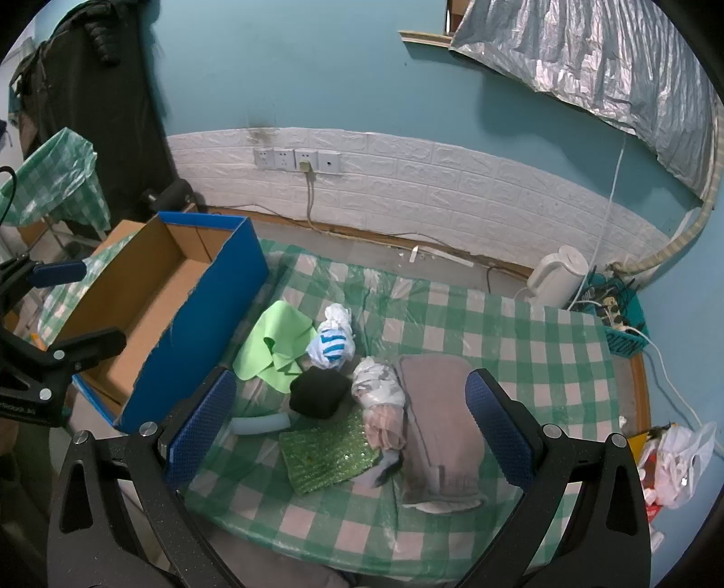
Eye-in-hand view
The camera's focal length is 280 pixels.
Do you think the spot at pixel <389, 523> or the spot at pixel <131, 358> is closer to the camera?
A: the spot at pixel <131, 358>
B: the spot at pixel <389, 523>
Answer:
B
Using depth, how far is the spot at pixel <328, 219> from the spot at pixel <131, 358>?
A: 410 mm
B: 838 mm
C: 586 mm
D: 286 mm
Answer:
B
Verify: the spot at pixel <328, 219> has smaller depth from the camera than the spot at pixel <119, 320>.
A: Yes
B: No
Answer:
B
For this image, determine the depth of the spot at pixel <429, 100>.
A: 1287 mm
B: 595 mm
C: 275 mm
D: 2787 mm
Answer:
B
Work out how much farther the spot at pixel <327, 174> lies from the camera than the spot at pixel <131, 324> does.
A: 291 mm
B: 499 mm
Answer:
B
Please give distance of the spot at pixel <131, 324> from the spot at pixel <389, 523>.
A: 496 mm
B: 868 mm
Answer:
A
